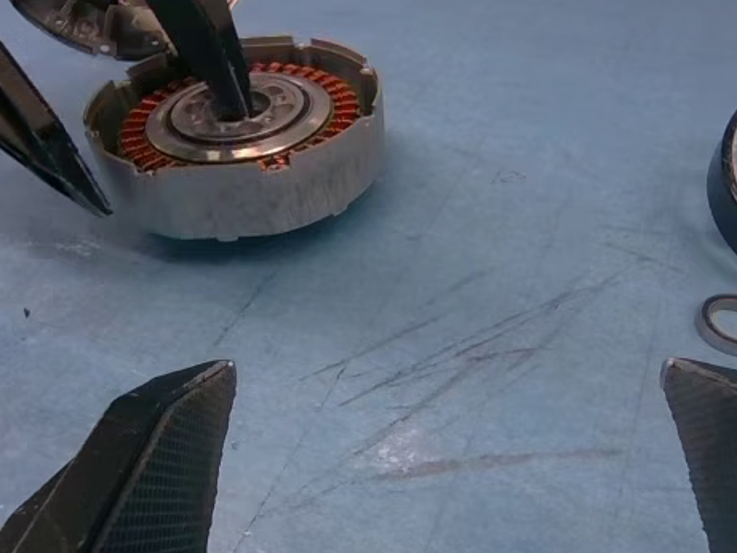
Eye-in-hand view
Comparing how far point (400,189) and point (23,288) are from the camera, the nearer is point (23,288).
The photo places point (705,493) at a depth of 8.8 cm.
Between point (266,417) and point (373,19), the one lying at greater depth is point (373,19).
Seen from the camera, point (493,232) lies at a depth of 20.6 cm.
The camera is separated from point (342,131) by 19.0 cm.
